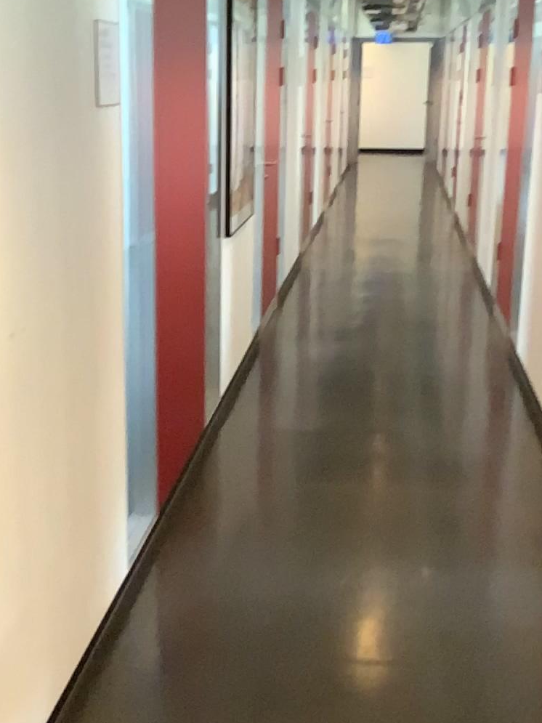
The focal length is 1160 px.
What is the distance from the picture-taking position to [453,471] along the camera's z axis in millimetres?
4708

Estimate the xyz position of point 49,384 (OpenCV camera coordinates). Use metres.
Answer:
(-0.50, 0.05, 2.63)

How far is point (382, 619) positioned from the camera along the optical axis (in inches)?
136

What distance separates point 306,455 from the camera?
16.0 feet

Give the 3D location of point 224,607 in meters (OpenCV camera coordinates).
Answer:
(-0.14, 0.74, 3.49)

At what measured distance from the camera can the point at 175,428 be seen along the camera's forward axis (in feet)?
14.0

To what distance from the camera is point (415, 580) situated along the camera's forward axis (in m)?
3.71

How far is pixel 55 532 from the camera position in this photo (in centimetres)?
273

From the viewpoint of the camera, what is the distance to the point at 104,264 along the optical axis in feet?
10.1

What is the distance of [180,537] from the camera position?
4.00 m

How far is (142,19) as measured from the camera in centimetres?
349
